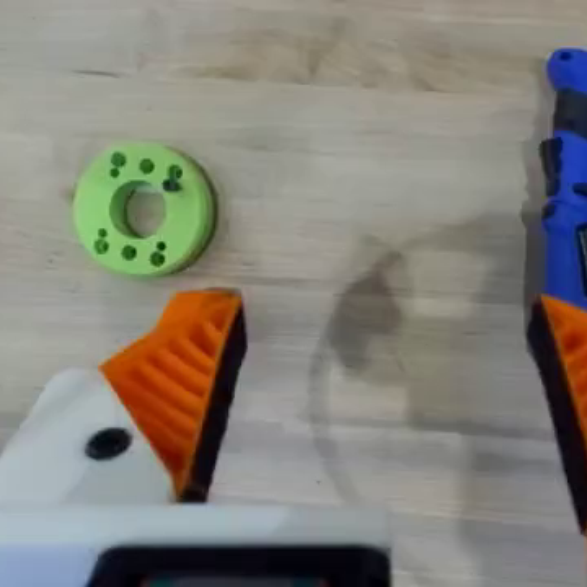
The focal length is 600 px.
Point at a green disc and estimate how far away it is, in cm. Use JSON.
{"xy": [134, 165], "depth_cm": 38.6}
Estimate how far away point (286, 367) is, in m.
0.404
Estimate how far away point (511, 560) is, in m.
0.399
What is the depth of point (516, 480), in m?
0.397
